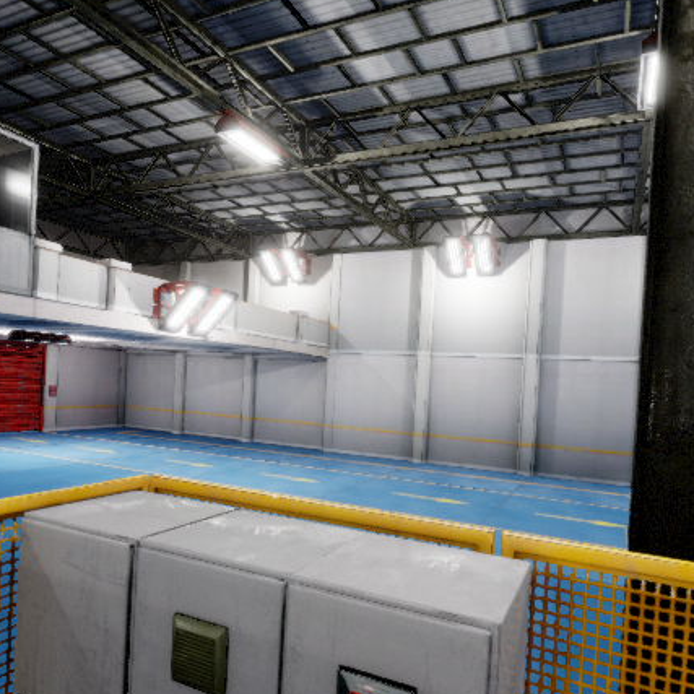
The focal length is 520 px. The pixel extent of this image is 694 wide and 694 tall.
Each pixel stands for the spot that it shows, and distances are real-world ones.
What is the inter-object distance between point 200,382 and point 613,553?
23970 mm

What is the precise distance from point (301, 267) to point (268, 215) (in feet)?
8.15

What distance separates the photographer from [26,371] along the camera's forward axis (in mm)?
22834

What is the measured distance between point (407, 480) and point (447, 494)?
207cm

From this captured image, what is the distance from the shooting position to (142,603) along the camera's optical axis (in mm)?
1929

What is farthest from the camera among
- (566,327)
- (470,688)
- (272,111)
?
(566,327)

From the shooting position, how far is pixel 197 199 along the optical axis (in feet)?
65.1

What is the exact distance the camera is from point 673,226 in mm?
2626

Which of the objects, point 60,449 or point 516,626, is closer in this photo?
point 516,626

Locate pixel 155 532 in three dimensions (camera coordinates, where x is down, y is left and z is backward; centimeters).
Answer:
(75, 77, -209)

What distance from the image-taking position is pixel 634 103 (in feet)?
32.4

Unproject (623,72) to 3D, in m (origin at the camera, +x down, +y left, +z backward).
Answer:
(-5.18, -5.29, -10.05)

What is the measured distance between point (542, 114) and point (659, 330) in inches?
441

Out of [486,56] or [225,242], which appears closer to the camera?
[486,56]

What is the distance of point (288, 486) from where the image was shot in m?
13.6

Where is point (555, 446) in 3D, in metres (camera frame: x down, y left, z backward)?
(3.38, -7.03, -16.83)

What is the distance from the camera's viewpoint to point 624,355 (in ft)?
53.0

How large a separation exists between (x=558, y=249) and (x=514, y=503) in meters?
9.12

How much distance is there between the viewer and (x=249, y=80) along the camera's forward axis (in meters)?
11.5

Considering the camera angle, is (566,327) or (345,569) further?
(566,327)

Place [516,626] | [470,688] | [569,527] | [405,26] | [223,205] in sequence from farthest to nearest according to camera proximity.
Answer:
[223,205] → [569,527] → [405,26] → [516,626] → [470,688]

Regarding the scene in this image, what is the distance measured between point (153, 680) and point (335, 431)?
62.5 feet

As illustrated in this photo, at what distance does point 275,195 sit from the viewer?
18846mm
